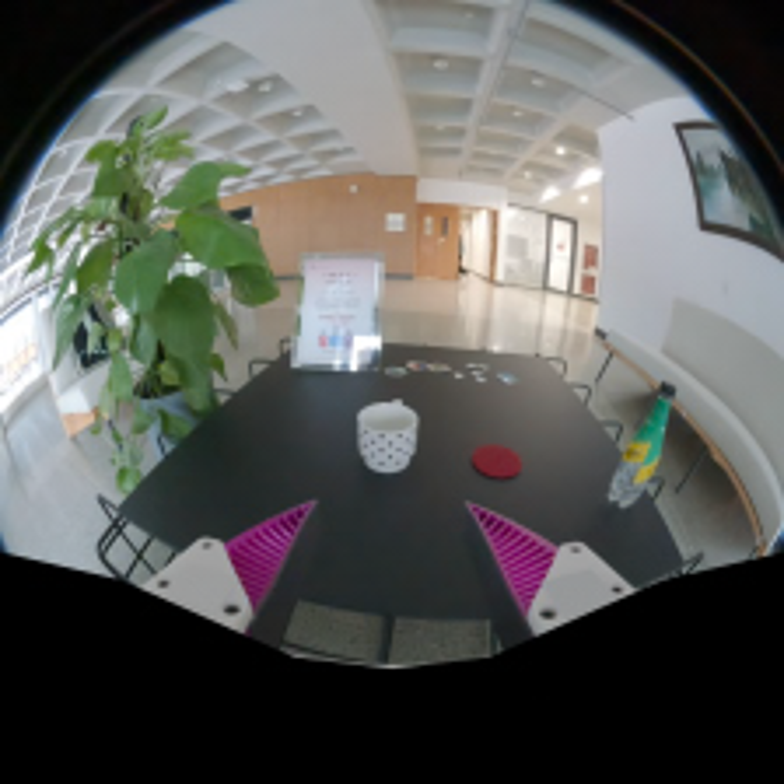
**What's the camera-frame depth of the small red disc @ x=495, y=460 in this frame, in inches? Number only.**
19.3

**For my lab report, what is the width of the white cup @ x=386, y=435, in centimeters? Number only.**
8.7

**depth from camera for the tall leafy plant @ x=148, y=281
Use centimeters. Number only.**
37.2

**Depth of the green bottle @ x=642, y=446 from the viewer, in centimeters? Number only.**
32.3

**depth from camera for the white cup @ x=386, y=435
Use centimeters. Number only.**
42.7

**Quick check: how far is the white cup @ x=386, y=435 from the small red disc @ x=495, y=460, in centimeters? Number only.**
19.9

